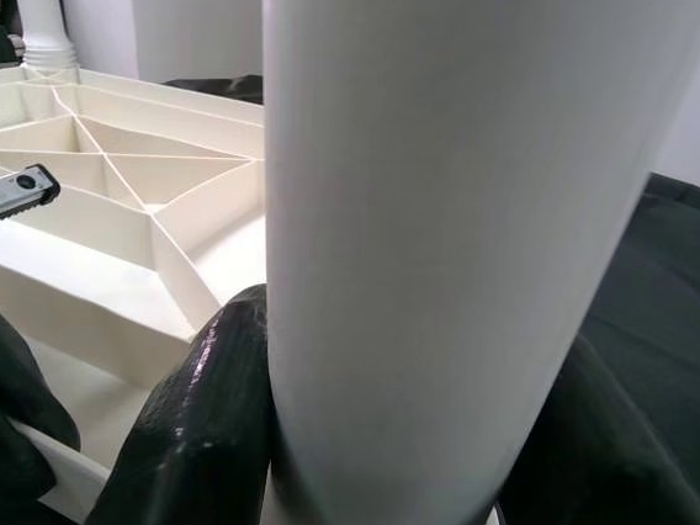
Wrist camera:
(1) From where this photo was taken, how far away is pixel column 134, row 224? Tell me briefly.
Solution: Maybe 10.3 inches.
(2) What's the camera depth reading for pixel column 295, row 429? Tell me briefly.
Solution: About 2.4 inches from the camera.
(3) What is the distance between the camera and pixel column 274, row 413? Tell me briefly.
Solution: Looks like 2.5 inches.
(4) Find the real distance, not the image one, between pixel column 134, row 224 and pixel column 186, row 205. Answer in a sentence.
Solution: They're about 1.4 inches apart.
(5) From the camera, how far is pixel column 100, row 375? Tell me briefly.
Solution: Approximately 7.9 inches.
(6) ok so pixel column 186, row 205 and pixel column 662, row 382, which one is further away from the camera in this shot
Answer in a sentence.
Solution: Pixel column 186, row 205 is further away.
